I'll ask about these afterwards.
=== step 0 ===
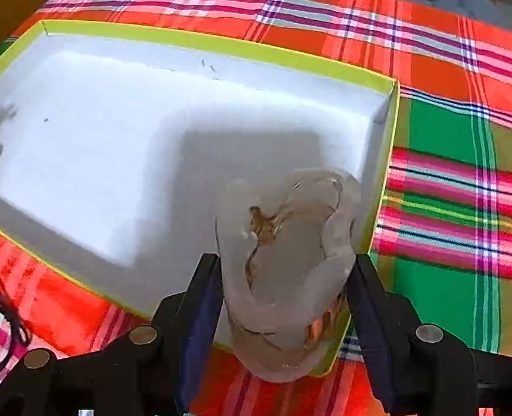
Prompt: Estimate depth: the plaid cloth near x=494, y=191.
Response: Approx. 17.4 cm.

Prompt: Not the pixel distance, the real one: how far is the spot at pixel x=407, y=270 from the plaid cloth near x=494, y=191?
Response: Approx. 7.4 cm.

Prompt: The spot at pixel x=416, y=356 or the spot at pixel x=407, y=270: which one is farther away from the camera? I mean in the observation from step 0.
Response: The spot at pixel x=407, y=270.

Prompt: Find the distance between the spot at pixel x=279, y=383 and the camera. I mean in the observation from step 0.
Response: Approx. 14.0 cm.

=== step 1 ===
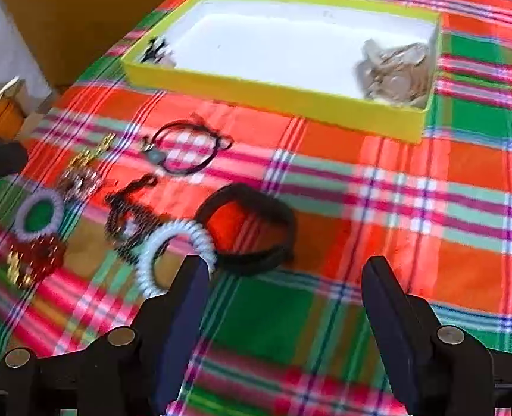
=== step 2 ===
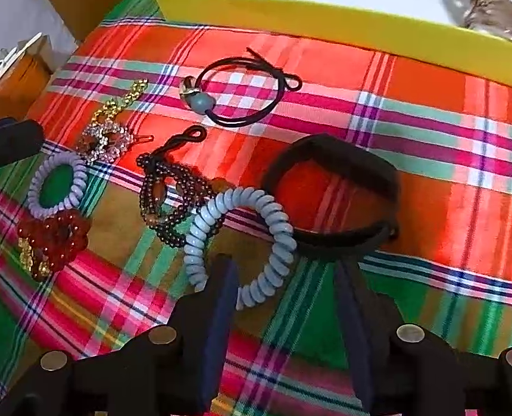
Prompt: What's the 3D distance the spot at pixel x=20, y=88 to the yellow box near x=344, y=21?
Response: Approx. 83.7 cm.

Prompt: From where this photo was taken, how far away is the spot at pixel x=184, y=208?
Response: Approx. 17.6 cm.

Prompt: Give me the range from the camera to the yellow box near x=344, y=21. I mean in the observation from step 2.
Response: Approx. 18.8 cm.

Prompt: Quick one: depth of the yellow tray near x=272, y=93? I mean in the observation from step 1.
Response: Approx. 26.2 cm.

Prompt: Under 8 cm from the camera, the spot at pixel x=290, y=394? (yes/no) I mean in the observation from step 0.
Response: No.

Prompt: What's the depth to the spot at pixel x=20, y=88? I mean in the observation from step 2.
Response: Approx. 71.6 cm.

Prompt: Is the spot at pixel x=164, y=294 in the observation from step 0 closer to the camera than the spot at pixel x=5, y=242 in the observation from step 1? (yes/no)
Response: Yes.

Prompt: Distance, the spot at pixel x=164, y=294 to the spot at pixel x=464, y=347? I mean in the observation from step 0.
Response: Approx. 12.8 cm.

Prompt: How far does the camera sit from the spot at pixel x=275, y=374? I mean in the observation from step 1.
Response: Approx. 17.8 cm.

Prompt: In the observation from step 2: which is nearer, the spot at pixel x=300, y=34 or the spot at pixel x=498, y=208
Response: The spot at pixel x=498, y=208.

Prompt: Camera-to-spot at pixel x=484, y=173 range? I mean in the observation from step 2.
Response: Approx. 14.9 cm.

